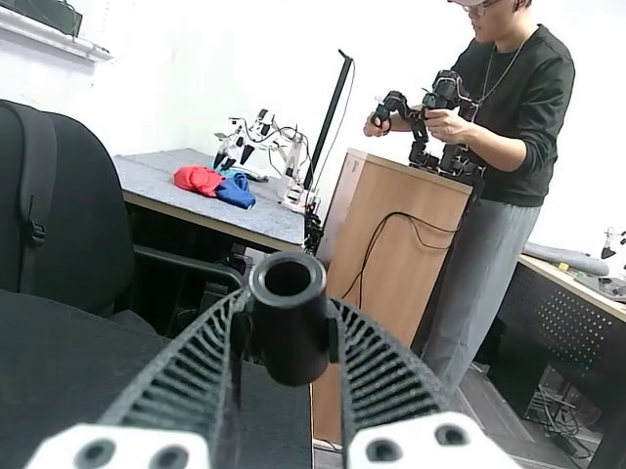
**Question:** Where along the depth axis is the black cylindrical sleeve at pixel x=290, y=283, counting from the camera?
**Answer:** I'd say 0.13 metres.

**Question:** Any idea how far point x=255, y=95 is from the black cylindrical sleeve at pixel x=290, y=283?
**Answer:** 2.24 metres or so.

**Question:** what is the distance from camera to point x=349, y=45 minus the distance to point x=149, y=133
**Answer:** Roughly 0.52 metres.

**Question:** Point x=29, y=438 vs point x=146, y=138: is the first one nearer the camera? Write 1 for yes and 0 for no.
**Answer:** 1

**Question:** I'd like to know the distance between point x=29, y=438 and point x=146, y=138.
**Answer:** Somewhere around 1.56 metres.

**Question:** What's the distance to point x=602, y=160 from the camera position?
**Answer:** About 2.60 metres.

**Question:** Find the distance between point x=255, y=95 and the camera.
**Answer:** Looks like 2.25 metres.

**Question:** Point x=522, y=324 closer than 1.1 metres to the lens? Write 1 for yes and 0 for no.
**Answer:** 0

